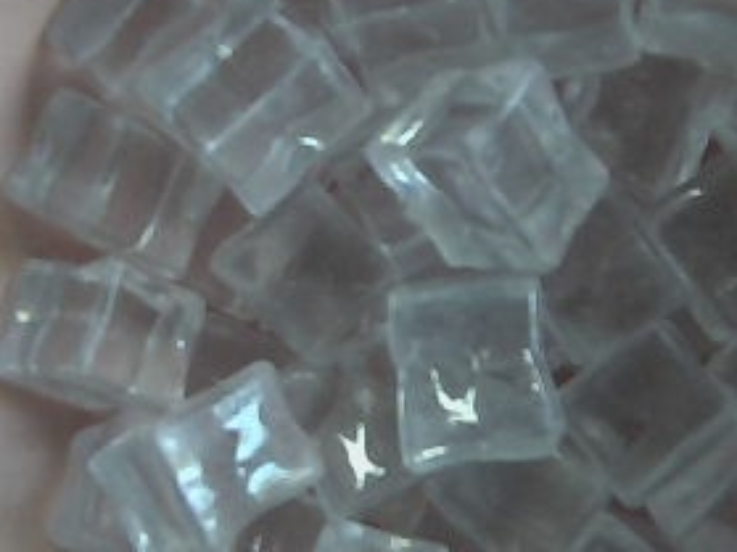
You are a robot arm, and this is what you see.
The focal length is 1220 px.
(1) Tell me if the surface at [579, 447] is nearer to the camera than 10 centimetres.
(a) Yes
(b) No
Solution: b
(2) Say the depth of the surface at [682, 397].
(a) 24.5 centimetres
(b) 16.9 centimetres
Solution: b
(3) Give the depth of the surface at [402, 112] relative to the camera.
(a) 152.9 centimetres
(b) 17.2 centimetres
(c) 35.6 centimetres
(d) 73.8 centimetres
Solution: b
